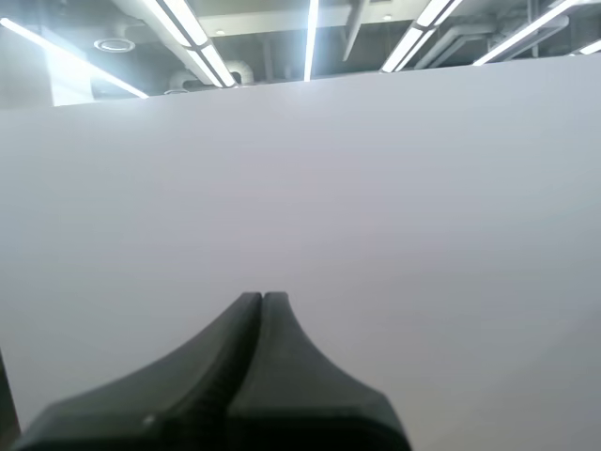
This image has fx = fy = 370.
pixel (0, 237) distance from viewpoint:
0.53 m
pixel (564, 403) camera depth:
0.56 m
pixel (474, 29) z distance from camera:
4.58 m
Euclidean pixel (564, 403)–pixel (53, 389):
0.79 m
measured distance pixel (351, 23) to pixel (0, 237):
4.43 m
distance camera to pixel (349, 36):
4.32 m
